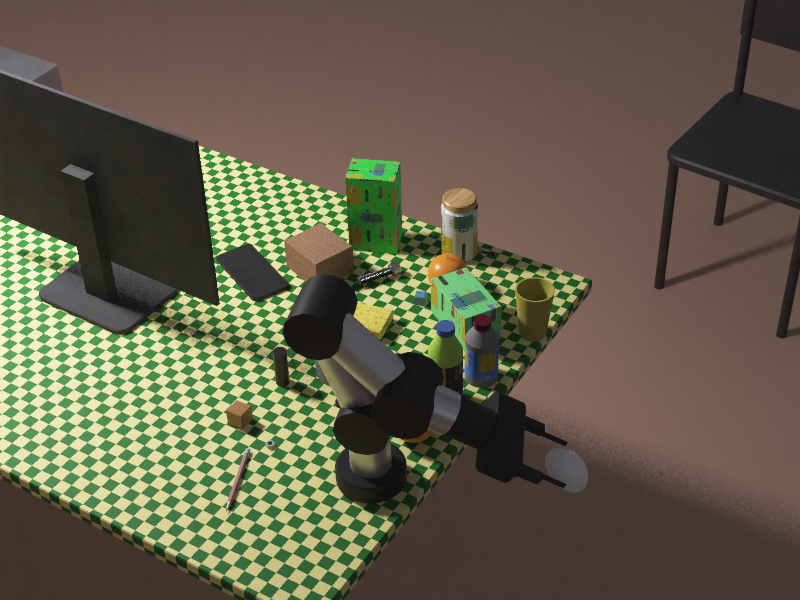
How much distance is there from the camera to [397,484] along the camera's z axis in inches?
84.65

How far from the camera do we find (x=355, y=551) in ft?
6.826

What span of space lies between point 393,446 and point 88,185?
70.4cm

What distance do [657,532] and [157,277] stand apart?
1.467 metres

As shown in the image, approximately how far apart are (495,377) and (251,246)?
59.4 cm

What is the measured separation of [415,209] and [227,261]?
5.809 feet

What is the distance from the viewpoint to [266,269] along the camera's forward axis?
2610mm

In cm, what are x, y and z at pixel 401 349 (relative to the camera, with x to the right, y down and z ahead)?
(0.3, 8.7, 243.6)

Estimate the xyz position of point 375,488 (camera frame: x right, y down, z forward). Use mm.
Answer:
(-38, 291, 2134)

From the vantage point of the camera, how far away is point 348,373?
202.4 cm

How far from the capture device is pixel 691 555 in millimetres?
3241

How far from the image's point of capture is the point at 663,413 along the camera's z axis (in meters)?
3.612

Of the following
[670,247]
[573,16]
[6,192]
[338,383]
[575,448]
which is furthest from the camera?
[573,16]

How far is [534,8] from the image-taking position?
5.375 meters

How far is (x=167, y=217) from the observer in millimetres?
2341

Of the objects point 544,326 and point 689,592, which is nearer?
point 544,326

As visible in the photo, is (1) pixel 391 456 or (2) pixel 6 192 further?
(2) pixel 6 192
